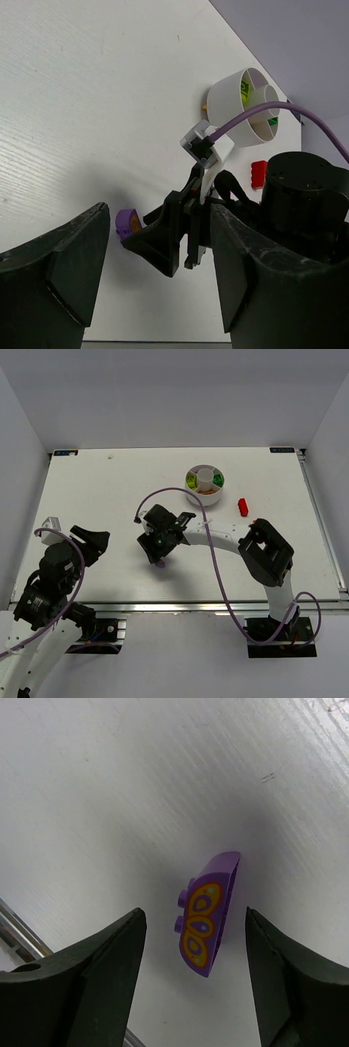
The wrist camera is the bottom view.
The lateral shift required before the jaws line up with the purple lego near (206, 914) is 0.006 meters right.
